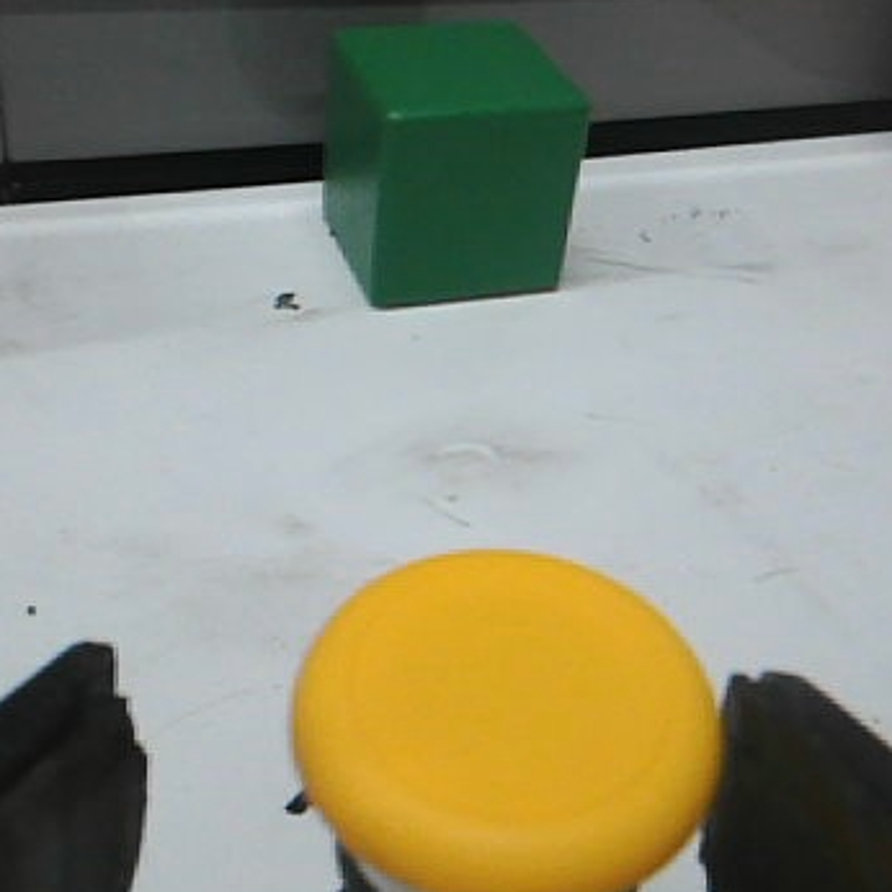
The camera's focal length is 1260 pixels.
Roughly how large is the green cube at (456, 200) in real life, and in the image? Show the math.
Actual span: about 6.6 cm
Opposite edges: (456, 24), (456, 297)
Apparent span = 297 - 24 = 273 px
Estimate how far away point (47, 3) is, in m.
0.295
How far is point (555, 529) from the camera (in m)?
0.243
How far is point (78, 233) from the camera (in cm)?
31.1
